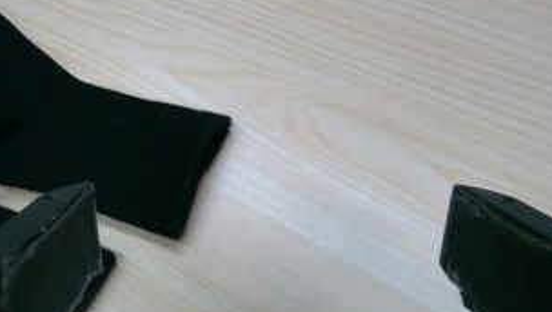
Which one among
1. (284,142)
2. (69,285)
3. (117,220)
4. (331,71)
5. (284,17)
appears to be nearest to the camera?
(69,285)

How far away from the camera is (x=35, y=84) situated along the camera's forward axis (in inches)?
8.96

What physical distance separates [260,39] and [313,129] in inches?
3.07

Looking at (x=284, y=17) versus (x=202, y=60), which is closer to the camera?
(x=202, y=60)

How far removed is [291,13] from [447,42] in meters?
0.10

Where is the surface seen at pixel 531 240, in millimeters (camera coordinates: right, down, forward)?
(45, 15, 73)

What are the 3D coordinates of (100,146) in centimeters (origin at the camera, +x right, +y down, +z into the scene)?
(-9.5, -0.5, 20.6)

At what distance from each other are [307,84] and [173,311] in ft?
0.48

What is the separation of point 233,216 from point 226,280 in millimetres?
31

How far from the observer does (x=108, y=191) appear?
0.19 meters

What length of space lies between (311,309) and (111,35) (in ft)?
0.69

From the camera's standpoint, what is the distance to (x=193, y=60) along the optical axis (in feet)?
0.81

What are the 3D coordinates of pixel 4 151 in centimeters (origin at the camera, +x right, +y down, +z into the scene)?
(-15.0, -0.3, 20.3)

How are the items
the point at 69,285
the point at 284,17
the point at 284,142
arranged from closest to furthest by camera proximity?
the point at 69,285 < the point at 284,142 < the point at 284,17

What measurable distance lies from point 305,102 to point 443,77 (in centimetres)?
8.4

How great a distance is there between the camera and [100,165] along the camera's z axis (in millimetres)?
199

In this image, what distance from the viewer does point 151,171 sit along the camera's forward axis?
0.20m

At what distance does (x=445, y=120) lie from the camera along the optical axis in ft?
0.74

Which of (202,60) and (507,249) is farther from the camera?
(202,60)

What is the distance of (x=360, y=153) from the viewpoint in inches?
8.38

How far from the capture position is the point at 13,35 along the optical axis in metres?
0.25

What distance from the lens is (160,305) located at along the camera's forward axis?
16.5 centimetres
